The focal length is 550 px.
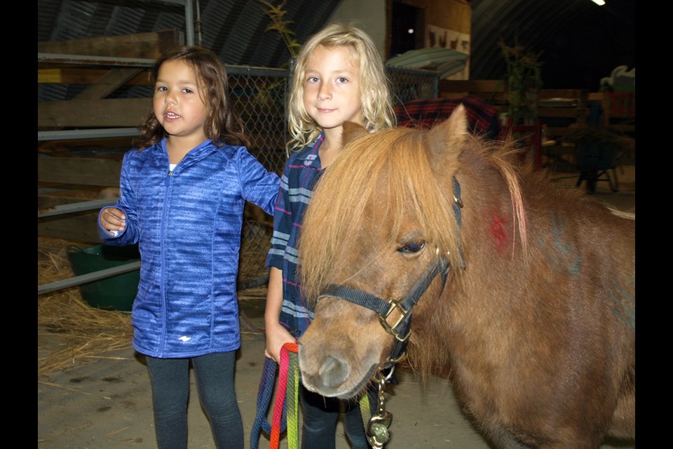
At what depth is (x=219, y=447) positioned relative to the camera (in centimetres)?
227

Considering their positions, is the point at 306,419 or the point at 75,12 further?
the point at 75,12

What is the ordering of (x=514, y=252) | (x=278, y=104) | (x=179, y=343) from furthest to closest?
(x=278, y=104) → (x=179, y=343) → (x=514, y=252)

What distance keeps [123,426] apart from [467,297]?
91.1 inches

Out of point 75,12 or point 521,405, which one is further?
point 75,12

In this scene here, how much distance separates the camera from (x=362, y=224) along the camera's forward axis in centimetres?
158

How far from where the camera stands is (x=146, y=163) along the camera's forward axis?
2.32 m

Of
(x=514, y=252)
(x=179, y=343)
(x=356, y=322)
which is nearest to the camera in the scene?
(x=356, y=322)

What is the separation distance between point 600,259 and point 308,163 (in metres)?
1.08

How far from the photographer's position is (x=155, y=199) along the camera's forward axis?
7.32 feet

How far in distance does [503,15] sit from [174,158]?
48.0 feet

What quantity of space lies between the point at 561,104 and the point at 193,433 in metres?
12.7

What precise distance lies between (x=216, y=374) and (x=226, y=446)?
30cm

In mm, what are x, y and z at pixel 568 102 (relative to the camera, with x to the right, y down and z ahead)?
(5650, -2957, 13344)

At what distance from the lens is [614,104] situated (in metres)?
14.0

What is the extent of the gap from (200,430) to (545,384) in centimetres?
206

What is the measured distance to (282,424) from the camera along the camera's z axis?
2.32m

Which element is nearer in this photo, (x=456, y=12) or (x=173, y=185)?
(x=173, y=185)

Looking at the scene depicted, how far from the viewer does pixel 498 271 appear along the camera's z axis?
181 cm

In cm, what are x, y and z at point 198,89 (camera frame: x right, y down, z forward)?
(-57, -56, 226)

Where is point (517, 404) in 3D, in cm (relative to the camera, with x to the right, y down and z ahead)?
(59, 58, 178)

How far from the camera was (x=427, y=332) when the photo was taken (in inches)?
74.5

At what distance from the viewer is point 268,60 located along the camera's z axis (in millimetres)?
8648
